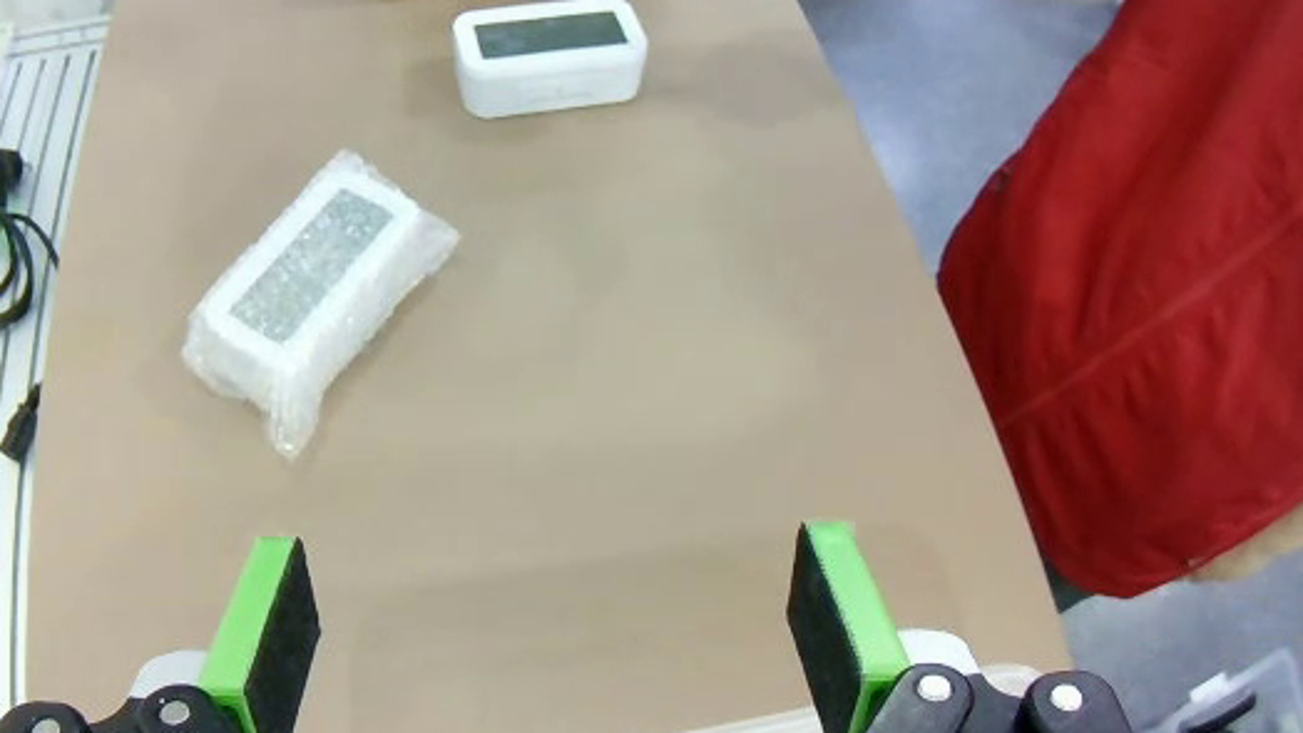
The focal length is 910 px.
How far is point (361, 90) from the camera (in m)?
0.662
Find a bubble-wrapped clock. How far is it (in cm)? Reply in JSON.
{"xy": [317, 291], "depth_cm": 49.7}
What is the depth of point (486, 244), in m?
0.588
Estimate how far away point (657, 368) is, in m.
0.544
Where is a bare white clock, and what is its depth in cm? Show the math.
Location: (550, 55)
Edges: (455, 67), (648, 46)
Size in pixels = sqrt((648 - 455)^2 + (67 - 46)^2) = 194 px
True size ≈ 13.9 cm
Depth = focal length * true size / size in pixels = 910 * 13.9 / 194 = 65.2 cm
